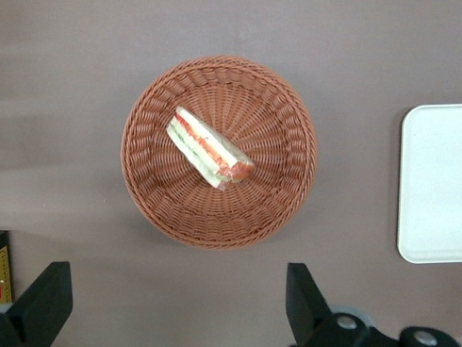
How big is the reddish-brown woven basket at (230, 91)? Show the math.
Actual size ≈ 28.8 cm
Edge pixels: (122, 152), (316, 152)
Size in pixels = 316 - 122 = 194 px
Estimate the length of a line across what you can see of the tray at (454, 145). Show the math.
Actual size ≈ 26.4 cm
Edge pixels: (453, 105), (453, 261)
Size in pixels = 261 - 105 = 156 px
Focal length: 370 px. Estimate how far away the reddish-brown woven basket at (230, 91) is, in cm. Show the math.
Distance from the camera = focal length × actual size / size in pixels = 370 × 28.8 / 194 = 54.9 cm
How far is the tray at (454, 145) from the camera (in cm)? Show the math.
Distance from the camera = focal length × actual size / size in pixels = 370 × 26.4 / 156 = 62.6 cm
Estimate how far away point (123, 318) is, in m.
0.643
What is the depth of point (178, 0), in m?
0.567
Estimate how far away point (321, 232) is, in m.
0.615
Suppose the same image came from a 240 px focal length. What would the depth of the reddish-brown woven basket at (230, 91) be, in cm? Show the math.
Distance from the camera = focal length × actual size / size in pixels = 240 × 28.8 / 194 = 35.6 cm
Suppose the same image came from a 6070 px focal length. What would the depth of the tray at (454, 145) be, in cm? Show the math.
Distance from the camera = focal length × actual size / size in pixels = 6070 × 26.4 / 156 = 1027.2 cm
